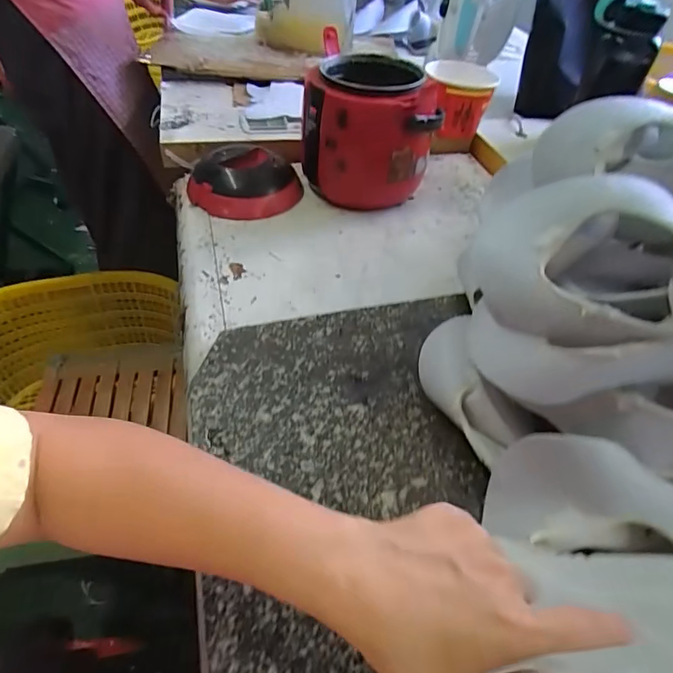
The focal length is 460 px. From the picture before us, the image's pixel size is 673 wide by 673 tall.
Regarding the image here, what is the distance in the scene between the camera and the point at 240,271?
1.846 ft

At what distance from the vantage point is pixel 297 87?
0.828 meters

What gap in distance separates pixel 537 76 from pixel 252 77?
1.731 feet

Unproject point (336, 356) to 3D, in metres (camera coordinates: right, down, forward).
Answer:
(0.000, 0.019, 0.454)

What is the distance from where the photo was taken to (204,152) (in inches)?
27.98

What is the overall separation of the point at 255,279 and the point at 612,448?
406mm

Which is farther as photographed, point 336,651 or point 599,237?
point 599,237

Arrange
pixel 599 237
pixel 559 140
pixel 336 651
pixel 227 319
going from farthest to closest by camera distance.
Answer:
1. pixel 227 319
2. pixel 559 140
3. pixel 599 237
4. pixel 336 651

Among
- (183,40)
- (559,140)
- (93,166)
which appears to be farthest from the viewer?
(93,166)

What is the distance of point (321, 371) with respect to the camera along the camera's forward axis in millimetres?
442

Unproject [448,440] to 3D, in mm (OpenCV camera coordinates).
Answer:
(96, 90, 397)

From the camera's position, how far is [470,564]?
21.0 centimetres

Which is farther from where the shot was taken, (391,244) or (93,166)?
(93,166)

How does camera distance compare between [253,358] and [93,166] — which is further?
[93,166]

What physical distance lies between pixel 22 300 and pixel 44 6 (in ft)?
2.097

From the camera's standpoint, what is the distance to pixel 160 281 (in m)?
1.146

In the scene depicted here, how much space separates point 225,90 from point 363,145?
385 mm

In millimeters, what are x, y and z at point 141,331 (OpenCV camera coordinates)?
(-526, -13, 1242)

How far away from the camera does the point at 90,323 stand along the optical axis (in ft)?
3.923

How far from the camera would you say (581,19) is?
772 millimetres

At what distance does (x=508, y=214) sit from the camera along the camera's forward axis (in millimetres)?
389

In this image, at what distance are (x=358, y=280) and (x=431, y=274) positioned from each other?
3.71 inches

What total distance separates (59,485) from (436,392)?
0.919 ft
